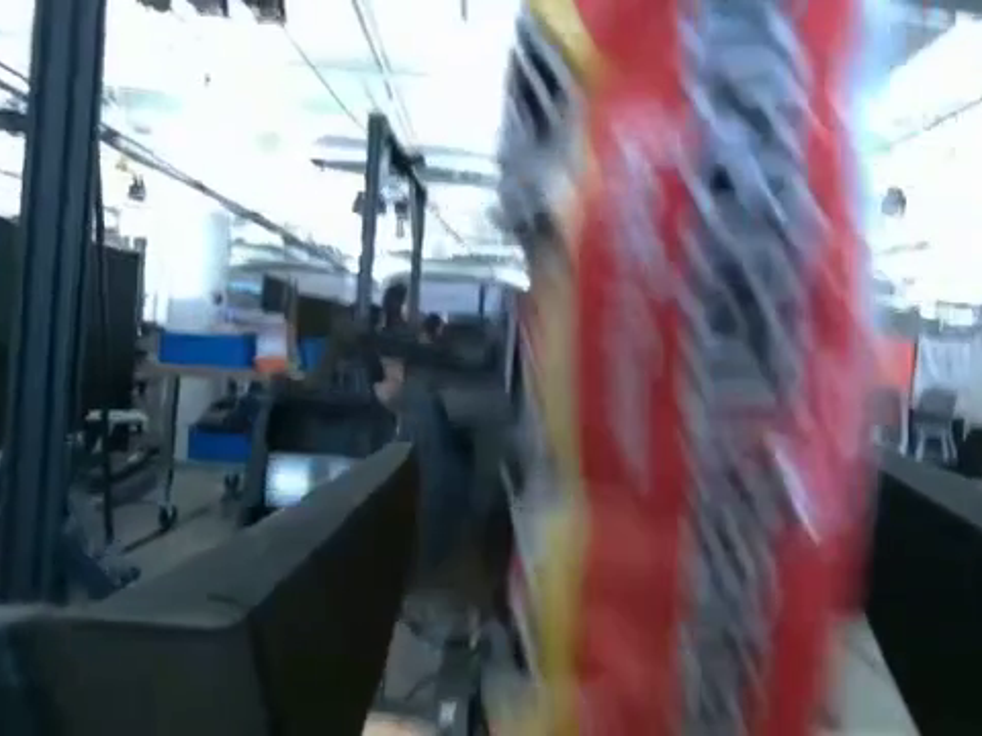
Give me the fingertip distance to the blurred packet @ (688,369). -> ~0.039 meters
